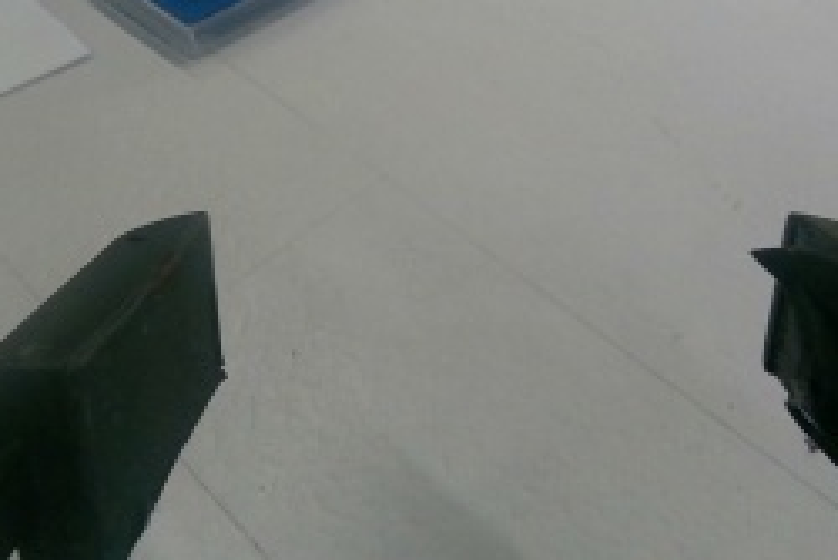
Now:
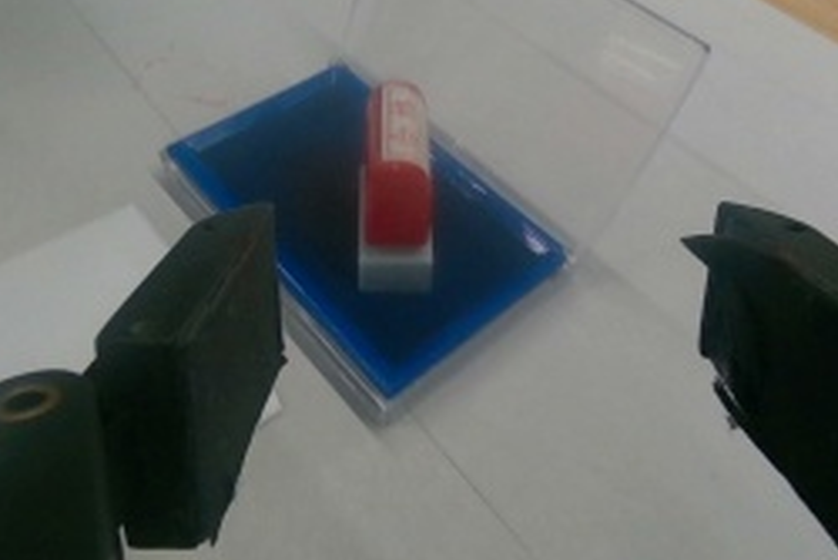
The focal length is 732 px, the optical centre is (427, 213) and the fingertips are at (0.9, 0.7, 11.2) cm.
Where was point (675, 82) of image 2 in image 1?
out of view
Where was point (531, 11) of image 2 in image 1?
out of view
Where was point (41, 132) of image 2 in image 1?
out of view
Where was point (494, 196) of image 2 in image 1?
out of view
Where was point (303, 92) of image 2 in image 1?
out of view
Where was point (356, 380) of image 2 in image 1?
[159, 14]
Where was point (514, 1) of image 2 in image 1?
out of view
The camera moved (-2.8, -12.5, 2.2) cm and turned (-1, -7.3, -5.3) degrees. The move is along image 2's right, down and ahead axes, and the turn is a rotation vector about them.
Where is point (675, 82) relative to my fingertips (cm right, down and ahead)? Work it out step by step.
Same point in image 1: out of view, so can't triangulate
Depth ≈ 22.4 cm
Right of the camera = (x - centre x) × depth / focal length = (675 - 427) × 22.4 / 732 = 7.6 cm
Down from the camera = (y - centre y) × depth / focal length = (82 - 213) × 22.4 / 732 = -4.0 cm
Offset = (right, down, depth) - fingertips = (7.6, -4.0, 22.4) - (0.9, 0.7, 11.2) = (6.7, -4.7, 11.2) cm
Between the fingers? no
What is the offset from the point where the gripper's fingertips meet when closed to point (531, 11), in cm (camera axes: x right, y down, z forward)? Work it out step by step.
Same point in image 1: out of view, so can't triangulate
Depth ≈ 25.9 cm
Right of the camera = (x - centre x) × depth / focal length = (531 - 427) × 25.9 / 732 = 3.7 cm
Down from the camera = (y - centre y) × depth / focal length = (11 - 213) × 25.9 / 732 = -7.1 cm
Offset = (right, down, depth) - fingertips = (3.7, -7.1, 25.9) - (0.9, 0.7, 11.2) = (2.8, -7.8, 14.7) cm
Between the fingers? no
